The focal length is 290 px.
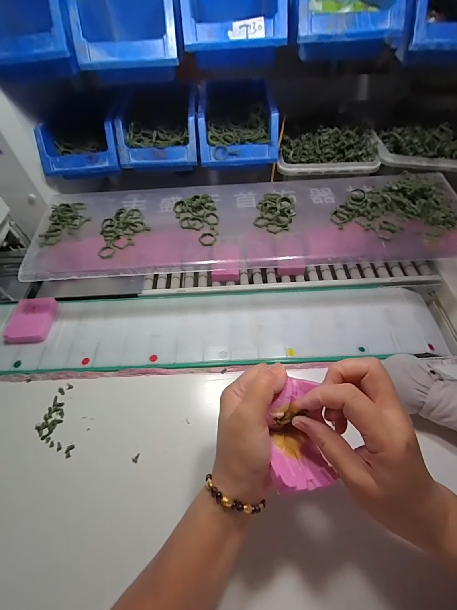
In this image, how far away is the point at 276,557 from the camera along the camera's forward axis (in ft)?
0.926

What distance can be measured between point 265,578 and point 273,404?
0.575ft

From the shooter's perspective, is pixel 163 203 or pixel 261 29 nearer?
pixel 261 29

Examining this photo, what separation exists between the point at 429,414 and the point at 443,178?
36.1 centimetres

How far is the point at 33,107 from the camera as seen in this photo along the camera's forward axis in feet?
1.440

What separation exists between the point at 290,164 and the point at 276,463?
424 mm

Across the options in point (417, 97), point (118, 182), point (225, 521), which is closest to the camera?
point (225, 521)

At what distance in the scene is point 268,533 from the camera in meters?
0.293

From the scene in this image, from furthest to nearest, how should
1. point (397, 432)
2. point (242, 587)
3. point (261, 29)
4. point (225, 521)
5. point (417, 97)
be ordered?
point (417, 97)
point (261, 29)
point (242, 587)
point (225, 521)
point (397, 432)

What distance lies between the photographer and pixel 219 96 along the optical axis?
0.491m

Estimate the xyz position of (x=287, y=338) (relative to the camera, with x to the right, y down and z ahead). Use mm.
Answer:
(85, 47, 413)

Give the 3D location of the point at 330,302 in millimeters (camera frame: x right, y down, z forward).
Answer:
(155, -3, 438)

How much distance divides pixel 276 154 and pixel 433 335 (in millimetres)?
357

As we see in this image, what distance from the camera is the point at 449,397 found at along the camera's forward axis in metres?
0.309

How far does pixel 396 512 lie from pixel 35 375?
1.417ft

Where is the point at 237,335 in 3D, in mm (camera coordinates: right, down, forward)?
(14, 44, 415)

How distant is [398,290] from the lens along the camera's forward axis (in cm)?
45.0

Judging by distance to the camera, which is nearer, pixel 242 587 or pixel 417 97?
pixel 242 587

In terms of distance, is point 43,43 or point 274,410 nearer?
point 274,410

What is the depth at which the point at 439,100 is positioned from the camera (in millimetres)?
498

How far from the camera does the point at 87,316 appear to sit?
44.5 centimetres

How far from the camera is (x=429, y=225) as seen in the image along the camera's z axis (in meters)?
0.391

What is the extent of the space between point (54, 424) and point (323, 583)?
1.109 feet
